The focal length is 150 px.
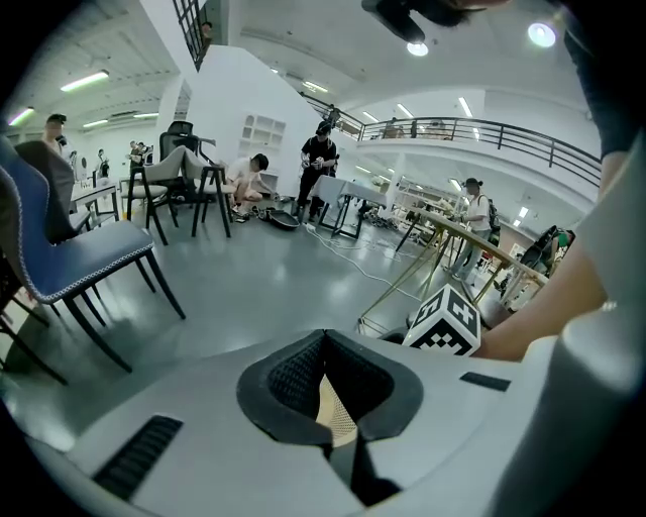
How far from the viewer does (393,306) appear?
1.097m

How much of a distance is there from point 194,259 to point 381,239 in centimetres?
280.0

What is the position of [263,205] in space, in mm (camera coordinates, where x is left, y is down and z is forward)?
(1214, -1030, 2969)

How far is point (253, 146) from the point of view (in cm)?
303.4

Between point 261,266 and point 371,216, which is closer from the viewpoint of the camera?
point 261,266

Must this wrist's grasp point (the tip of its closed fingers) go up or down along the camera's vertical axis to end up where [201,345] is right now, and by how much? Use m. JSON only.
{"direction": "down", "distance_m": 0.342}

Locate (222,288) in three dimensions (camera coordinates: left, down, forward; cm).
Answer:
(61.5, 20.4, 83.3)

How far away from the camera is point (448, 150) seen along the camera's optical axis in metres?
3.033

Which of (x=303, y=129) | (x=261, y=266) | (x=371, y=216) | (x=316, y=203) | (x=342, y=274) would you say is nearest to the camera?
(x=261, y=266)

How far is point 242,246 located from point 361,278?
3.719 ft

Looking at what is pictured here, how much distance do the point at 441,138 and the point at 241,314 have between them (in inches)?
247.47

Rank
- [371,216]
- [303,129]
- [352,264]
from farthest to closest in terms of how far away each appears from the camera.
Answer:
1. [371,216]
2. [303,129]
3. [352,264]

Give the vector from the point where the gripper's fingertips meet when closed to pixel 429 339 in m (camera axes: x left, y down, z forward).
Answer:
(-0.114, 0.043, 0.031)

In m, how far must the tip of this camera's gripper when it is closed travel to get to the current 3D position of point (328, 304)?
0.903

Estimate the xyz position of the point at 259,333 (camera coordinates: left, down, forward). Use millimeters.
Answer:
(303, 380, 662)

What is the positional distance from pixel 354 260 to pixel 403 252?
4.196 feet

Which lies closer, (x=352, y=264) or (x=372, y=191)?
(x=352, y=264)

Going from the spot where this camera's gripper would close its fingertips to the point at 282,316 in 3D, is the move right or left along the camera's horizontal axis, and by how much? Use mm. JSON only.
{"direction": "left", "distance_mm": 230}

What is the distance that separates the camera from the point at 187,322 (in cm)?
56.4

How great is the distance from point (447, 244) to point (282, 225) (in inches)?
88.27

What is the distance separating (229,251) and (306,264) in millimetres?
677

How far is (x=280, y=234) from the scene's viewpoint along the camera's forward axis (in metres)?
1.790

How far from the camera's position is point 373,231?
328.9cm

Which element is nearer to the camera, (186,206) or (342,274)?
(342,274)

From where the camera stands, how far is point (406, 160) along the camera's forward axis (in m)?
4.731

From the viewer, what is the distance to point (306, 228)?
2.229 m

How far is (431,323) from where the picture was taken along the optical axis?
14.2cm
